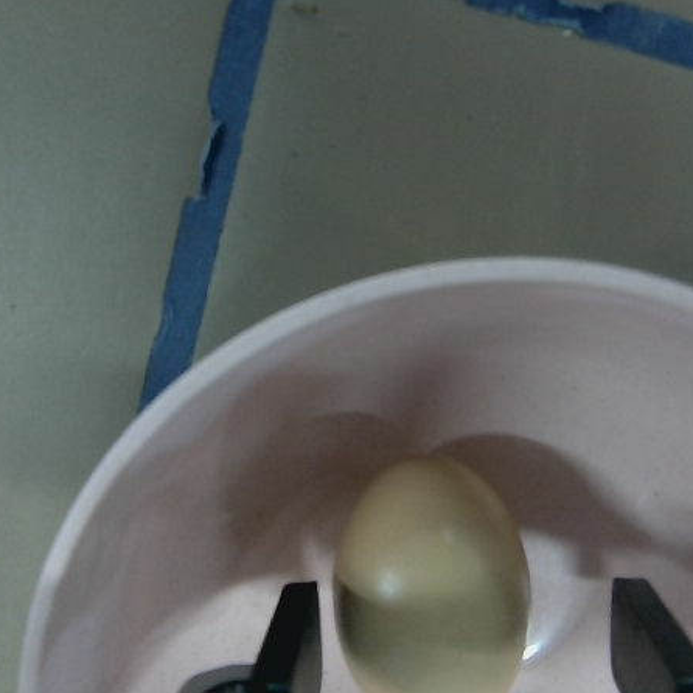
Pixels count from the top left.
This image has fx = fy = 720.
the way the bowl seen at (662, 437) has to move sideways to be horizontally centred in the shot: left.
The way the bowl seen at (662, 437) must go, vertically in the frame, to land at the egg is down.
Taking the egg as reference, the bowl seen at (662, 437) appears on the right side in the photo.
